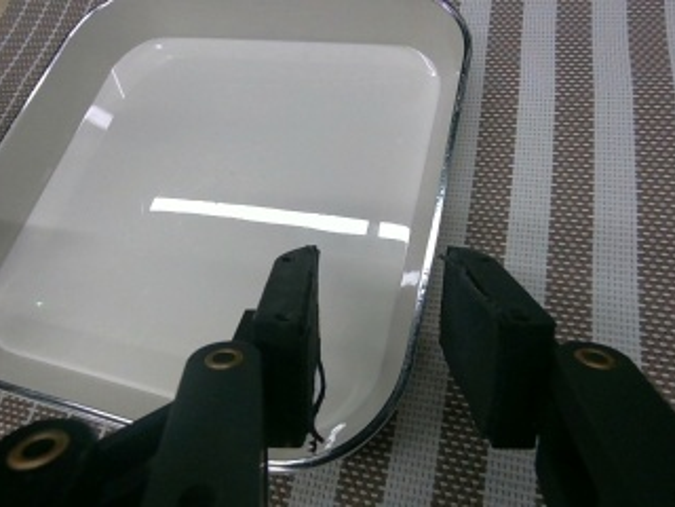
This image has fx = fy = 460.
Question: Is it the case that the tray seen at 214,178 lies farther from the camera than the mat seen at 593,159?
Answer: Yes

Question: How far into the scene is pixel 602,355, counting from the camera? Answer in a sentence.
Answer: The camera sees pixel 602,355 at a depth of 64 mm.

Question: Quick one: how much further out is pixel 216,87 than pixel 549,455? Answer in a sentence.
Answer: The range offset of pixel 216,87 beyond pixel 549,455 is 112 mm.

